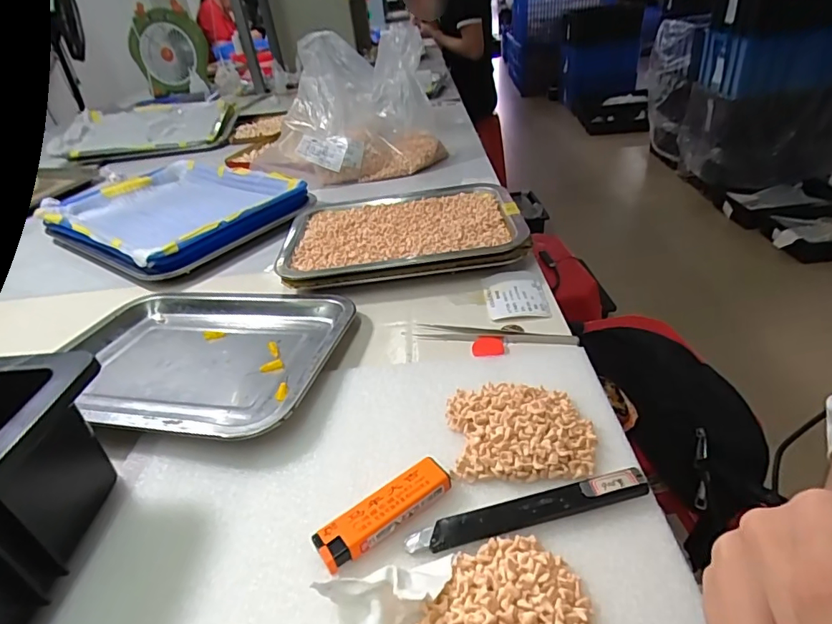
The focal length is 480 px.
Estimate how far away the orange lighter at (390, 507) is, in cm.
27.1
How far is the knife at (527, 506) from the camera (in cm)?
26.2
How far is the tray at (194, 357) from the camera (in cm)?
41.8
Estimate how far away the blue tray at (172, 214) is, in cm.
69.4
